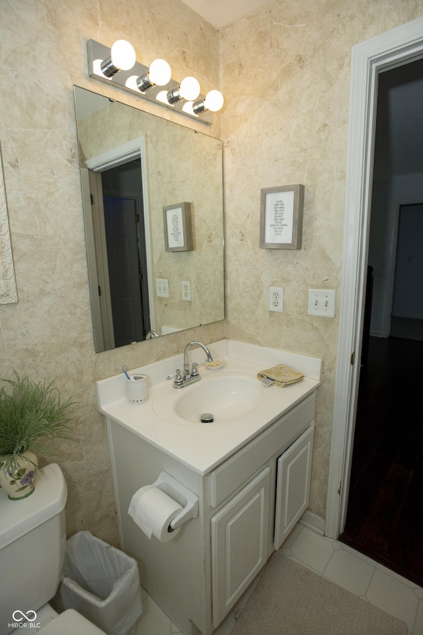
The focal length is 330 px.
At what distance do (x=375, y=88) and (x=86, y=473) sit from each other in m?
1.87

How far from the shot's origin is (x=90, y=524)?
1.35 m

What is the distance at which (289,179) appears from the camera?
146 cm

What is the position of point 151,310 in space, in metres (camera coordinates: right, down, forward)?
(-0.27, -0.03, 1.45)

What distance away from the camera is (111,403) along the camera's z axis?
131 centimetres

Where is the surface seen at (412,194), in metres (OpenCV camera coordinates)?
(2.86, -1.75, 4.64)

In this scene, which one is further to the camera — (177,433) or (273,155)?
(273,155)

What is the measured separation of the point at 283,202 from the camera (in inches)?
56.9

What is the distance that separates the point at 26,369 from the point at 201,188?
1.12m

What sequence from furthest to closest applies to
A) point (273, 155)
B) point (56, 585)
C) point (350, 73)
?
point (273, 155)
point (350, 73)
point (56, 585)

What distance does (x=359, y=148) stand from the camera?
1257 mm

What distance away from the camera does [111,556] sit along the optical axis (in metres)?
1.24

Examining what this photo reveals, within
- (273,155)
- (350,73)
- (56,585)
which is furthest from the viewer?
(273,155)

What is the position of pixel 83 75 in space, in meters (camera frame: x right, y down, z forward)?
(-0.44, -0.83, 1.12)

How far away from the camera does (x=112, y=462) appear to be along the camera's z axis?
1.37 metres

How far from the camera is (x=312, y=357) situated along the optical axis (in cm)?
153

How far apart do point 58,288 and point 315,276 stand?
105cm

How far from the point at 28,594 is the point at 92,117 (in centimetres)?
152

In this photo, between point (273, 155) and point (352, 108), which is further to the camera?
point (273, 155)

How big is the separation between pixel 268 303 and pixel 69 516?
49.3 inches

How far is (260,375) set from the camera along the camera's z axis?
149 centimetres

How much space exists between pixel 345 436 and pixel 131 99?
67.2 inches

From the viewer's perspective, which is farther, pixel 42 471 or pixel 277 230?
pixel 277 230
